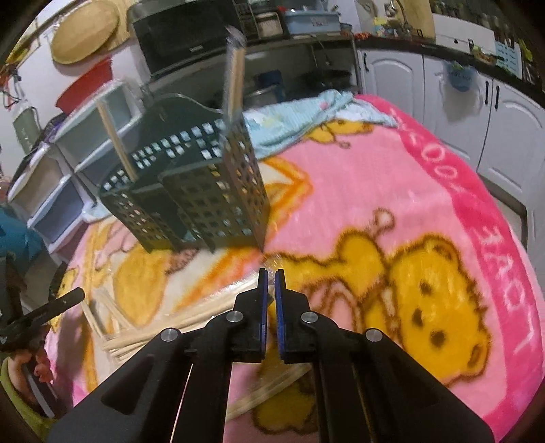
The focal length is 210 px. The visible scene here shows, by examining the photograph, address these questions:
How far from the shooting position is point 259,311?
86 mm

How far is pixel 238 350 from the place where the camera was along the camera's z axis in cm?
6.6

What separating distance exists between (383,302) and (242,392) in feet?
0.437

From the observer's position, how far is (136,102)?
565 mm

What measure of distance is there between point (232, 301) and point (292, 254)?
0.237 feet

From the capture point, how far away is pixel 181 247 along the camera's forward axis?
0.237m

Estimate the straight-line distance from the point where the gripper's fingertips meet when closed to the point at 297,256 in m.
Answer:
0.072

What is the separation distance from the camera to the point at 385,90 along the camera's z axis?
938 millimetres

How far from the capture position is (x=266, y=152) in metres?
0.331

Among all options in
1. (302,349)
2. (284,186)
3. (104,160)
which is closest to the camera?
(302,349)

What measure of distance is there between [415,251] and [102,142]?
88.5 cm

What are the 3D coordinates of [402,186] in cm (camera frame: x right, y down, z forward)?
(16.2, -4.6, 21.7)

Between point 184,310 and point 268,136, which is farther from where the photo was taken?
point 268,136

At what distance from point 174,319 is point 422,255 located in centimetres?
24.6

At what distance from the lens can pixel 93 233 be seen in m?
0.355

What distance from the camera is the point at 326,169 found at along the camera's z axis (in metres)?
0.273

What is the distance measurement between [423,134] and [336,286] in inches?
13.05

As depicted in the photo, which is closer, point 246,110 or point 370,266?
point 370,266

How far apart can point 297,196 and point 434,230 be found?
0.545 ft

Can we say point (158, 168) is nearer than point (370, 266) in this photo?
No

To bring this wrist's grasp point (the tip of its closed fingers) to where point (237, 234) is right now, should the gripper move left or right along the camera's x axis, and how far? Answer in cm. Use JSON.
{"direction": "left", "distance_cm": 3.4}

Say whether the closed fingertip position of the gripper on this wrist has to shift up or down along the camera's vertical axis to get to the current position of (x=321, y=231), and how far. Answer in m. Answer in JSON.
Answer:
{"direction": "up", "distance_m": 0.029}

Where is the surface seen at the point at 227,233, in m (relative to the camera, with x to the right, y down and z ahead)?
(-0.042, 0.009, 0.204)

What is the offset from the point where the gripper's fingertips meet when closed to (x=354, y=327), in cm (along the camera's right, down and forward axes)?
(6.4, 4.4, 0.9)

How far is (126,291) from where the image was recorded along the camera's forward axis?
8.59 inches

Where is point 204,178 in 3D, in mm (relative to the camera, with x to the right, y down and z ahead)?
(-50, -34, 151)

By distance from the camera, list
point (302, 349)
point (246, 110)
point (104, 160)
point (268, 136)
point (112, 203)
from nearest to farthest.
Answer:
point (302, 349), point (112, 203), point (268, 136), point (104, 160), point (246, 110)
